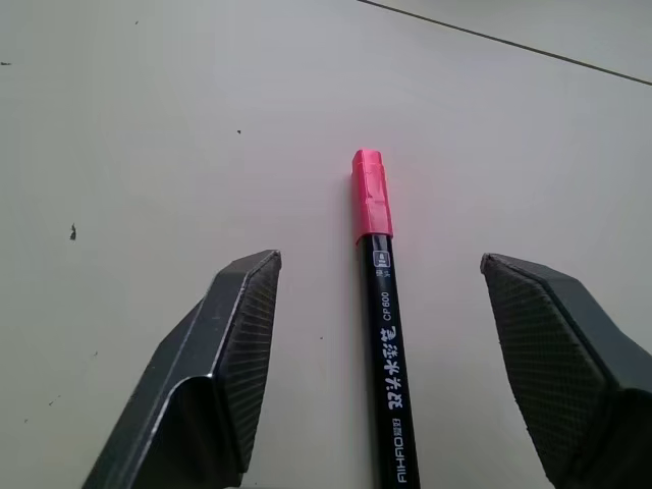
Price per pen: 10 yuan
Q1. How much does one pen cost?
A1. 10 yuan

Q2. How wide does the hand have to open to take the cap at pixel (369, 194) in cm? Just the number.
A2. 1.3

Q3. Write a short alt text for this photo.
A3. A black marker with a pink cap lies on a pale surface between two dark gripper fingers.

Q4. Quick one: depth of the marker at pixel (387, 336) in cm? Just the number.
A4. 11.9

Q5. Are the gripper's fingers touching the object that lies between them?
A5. No, there is a gap on both sides of it.

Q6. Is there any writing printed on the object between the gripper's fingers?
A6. Yes, there is.

